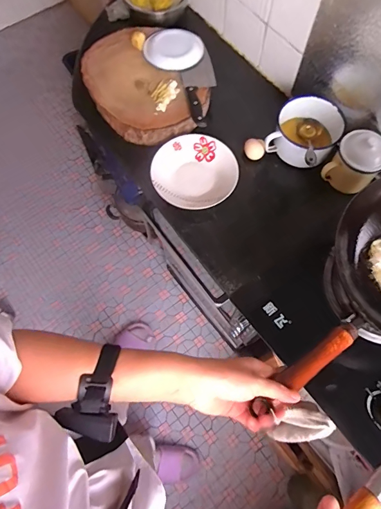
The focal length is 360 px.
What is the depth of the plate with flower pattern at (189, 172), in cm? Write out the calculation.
Edges: (150, 171), (239, 171)
Real span ≈ 20.4 cm
Span in pixels = 239 - 150 = 89 px
Distance from the camera = focal length × real span / span in pixels = 360 × 20.4 / 89 = 82.5 cm
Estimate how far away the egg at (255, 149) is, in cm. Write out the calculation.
Edges: (254, 138), (254, 161)
Real span ≈ 5.4 cm
Span in pixels = 161 - 138 = 23 px
Distance from the camera = focal length × real span / span in pixels = 360 × 5.4 / 23 = 84.5 cm
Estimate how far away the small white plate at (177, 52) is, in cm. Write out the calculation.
Edges: (142, 49), (205, 49)
Real span ≈ 15.5 cm
Span in pixels = 205 - 142 = 63 px
Distance from the camera = focal length × real span / span in pixels = 360 × 15.5 / 63 = 88.6 cm
